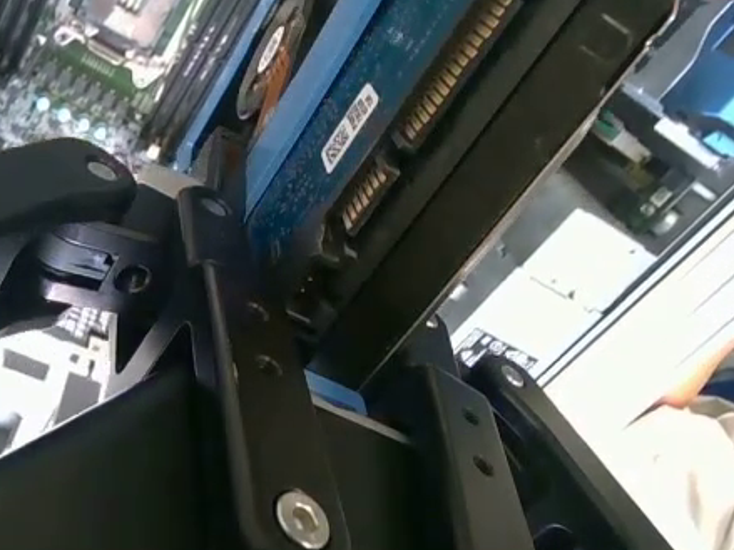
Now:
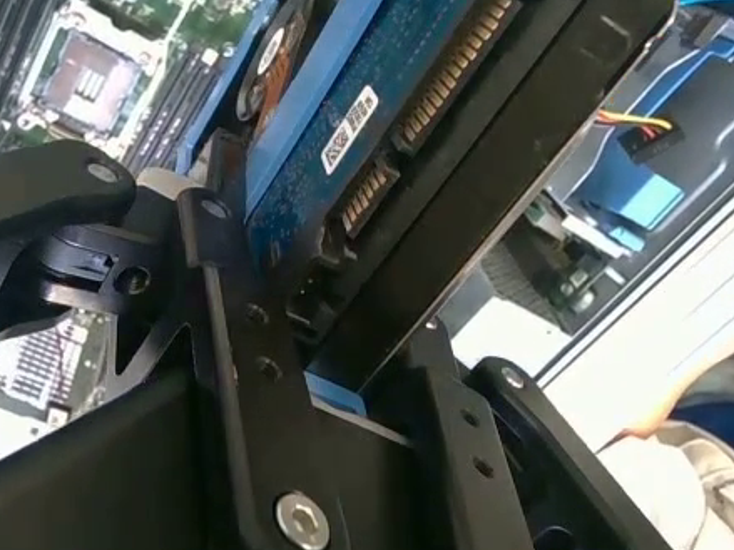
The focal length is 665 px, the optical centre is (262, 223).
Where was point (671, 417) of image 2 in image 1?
[703, 391]
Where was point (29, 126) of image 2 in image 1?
[66, 40]
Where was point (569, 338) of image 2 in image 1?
[653, 258]
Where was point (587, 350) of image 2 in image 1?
[671, 272]
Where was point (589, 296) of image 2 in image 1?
[672, 217]
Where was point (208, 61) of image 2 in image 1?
out of view
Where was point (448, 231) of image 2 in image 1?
on the gripper
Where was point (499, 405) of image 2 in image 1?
on the gripper
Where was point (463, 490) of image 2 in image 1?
on the gripper
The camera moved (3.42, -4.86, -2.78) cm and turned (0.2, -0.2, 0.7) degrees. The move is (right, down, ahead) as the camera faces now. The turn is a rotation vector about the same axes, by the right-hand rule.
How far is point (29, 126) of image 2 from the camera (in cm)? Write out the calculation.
Match in image 1: (66, 40)
Lens distortion: small
Without the rotation = (66, 40) rotated by (-0.2, 0.2, -0.7) degrees = (67, 45)
Shift in y = 45 - 126 = -81 px
Pixels from centre = 45 - 223 = -178 px
Depth = (focal length * move down - pixels from centre * move ahead) / shift = (665 * (-4.86) - (-178) * (-2.78)) / (-81) = (-3231.9 - 494.84) / (-81) = -3726.74 / (-81) = 46.0 cm
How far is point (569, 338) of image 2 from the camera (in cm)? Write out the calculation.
Match in image 1: (653, 258)
Lens distortion: small
Without the rotation = (653, 258) rotated by (-0.2, 0.2, -0.7) degrees = (657, 256)
Shift in x = 657 - 569 = 88 px
Pixels from centre = 657 - 262 = 395 px
Depth = (focal length * move right - pixels from centre * move ahead) / shift = (665 * 3.42 - 395 * (-2.78)) / 88 = (2274.3 - (-1098.1)) / 88 = 3372.4 / 88 = 38.3 cm
